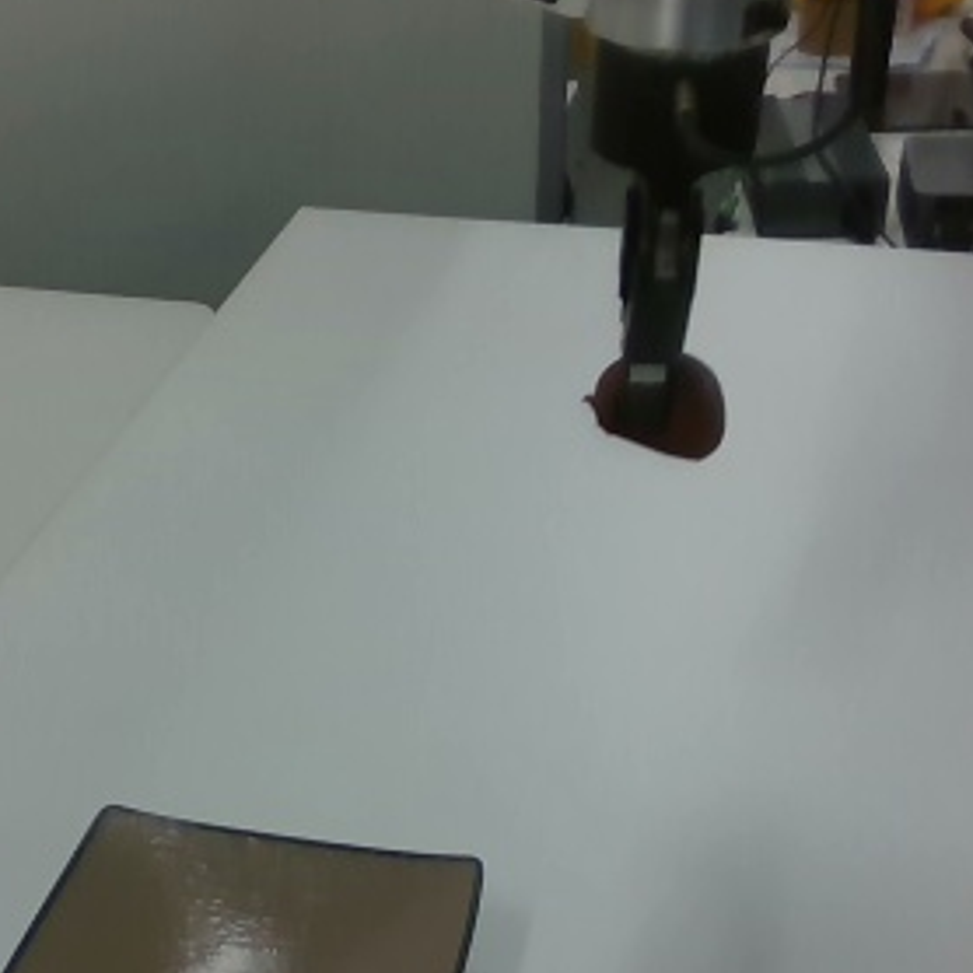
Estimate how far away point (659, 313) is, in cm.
95.5
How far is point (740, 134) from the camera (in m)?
0.94
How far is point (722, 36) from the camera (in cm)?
89.6
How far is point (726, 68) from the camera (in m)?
0.93
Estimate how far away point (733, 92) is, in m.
0.92
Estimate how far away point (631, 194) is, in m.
0.99
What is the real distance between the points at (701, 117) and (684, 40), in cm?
3.7
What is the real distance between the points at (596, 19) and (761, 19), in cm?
6.9
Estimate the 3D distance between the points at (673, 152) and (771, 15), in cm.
6.8
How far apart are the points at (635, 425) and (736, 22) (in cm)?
19.9
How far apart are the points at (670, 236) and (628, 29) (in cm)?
9.1
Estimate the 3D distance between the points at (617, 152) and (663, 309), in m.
0.07
